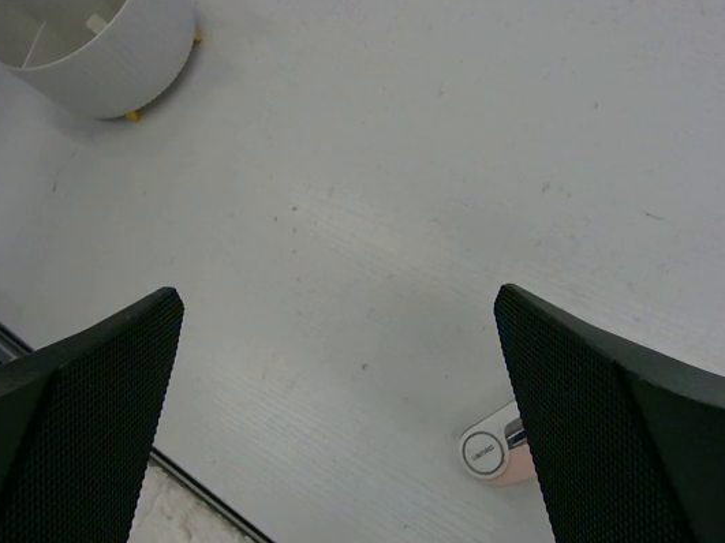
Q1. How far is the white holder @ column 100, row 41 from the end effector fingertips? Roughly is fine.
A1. That's about 0.32 m.

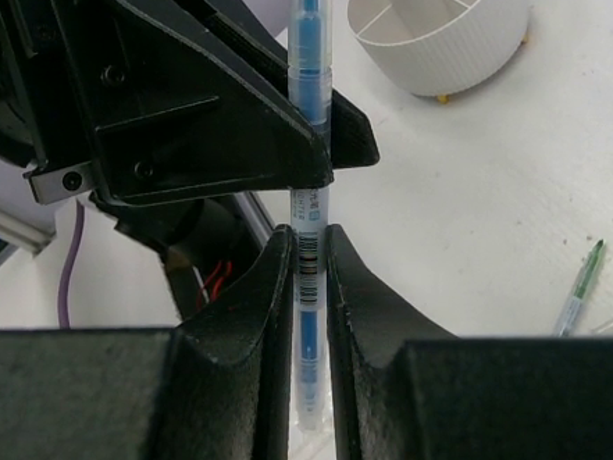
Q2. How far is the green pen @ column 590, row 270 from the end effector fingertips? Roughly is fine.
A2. That's about 0.28 m.

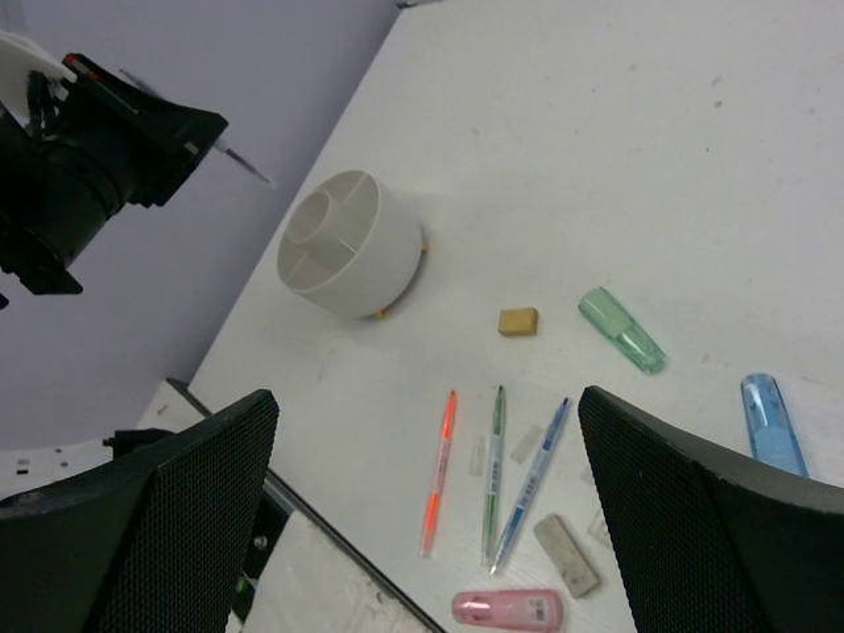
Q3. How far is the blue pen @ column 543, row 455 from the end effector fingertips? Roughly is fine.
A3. That's about 0.28 m.

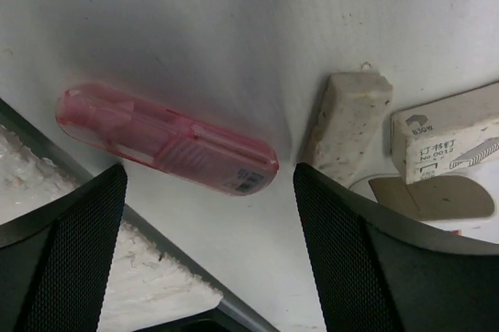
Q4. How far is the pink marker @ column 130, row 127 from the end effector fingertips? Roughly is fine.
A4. That's about 0.04 m.

